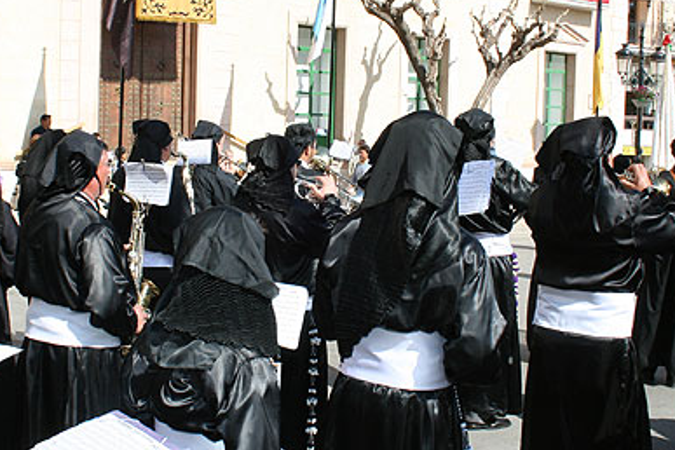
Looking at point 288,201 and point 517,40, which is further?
point 517,40

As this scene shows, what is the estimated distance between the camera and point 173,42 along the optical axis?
1765 cm

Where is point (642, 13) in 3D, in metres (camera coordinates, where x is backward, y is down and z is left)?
(-40.57, -9.64, -13.85)

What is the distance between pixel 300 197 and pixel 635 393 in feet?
7.16

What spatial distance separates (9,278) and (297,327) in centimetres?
300

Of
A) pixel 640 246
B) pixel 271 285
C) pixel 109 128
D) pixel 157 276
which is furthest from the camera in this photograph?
pixel 109 128

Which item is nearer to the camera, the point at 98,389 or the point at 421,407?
the point at 421,407

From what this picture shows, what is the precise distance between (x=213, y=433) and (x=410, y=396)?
845 mm

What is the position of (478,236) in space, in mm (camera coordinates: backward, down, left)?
(-6720, 82, -1056)

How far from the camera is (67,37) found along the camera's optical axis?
15.9 meters

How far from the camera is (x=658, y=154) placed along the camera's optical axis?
9.56 metres

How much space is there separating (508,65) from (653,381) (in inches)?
501

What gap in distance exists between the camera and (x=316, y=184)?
5.77 meters

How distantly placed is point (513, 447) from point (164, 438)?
3.78m

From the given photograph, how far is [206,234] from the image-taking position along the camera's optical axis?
3.04 m

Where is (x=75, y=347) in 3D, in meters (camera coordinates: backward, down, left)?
(-4.31, 0.60, 1.28)

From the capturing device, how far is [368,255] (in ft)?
11.2

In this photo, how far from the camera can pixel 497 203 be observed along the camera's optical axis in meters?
6.70

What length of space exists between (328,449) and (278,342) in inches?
20.4

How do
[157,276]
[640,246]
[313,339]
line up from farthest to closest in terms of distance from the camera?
1. [157,276]
2. [313,339]
3. [640,246]

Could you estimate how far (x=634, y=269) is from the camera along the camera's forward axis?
4407mm

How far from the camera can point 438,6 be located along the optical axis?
63.6 feet
